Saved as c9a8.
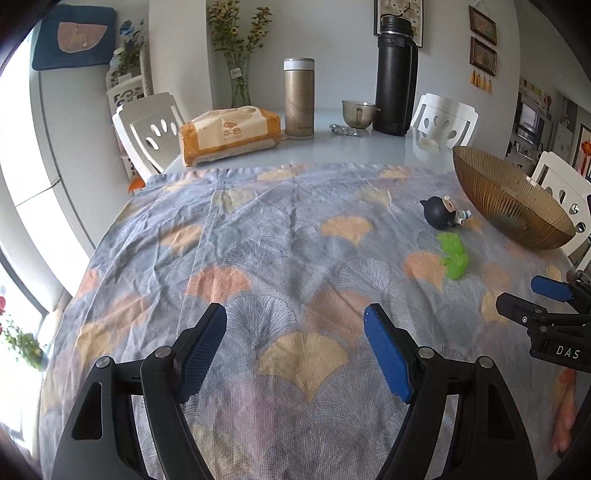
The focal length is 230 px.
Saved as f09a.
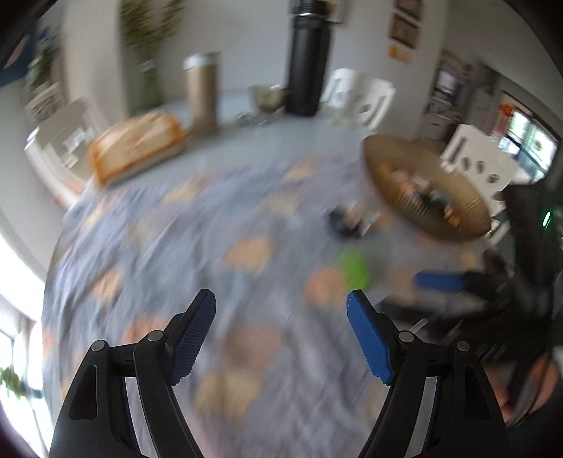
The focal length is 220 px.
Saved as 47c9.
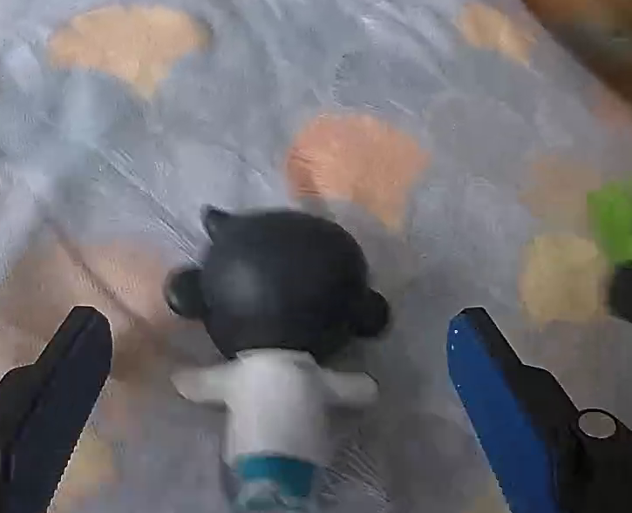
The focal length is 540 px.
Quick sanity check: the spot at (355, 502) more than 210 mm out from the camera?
No

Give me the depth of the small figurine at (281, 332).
Its depth is about 118 mm.

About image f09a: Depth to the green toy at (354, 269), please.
Around 201 mm.

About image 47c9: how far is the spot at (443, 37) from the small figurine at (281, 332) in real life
It comes to 180 mm.

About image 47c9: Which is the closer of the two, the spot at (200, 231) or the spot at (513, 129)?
The spot at (200, 231) is nearer the lens.

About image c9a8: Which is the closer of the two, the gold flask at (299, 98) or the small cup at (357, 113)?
Looks like the gold flask.

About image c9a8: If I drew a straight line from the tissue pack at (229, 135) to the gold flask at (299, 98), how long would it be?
Roughly 182 mm in a straight line.

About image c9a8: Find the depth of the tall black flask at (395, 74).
Approximately 440 mm.

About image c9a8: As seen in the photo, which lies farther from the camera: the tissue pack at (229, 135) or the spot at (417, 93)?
I think the spot at (417, 93).

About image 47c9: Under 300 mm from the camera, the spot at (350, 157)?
Yes

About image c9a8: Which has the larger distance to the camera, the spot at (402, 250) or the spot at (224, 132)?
The spot at (224, 132), it's more distant.

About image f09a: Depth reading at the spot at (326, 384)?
It's 150 mm away.

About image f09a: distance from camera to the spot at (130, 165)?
Roughly 302 mm.

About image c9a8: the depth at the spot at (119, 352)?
About 123 mm from the camera.

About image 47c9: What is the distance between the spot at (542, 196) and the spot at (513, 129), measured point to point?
Estimated: 34 mm.

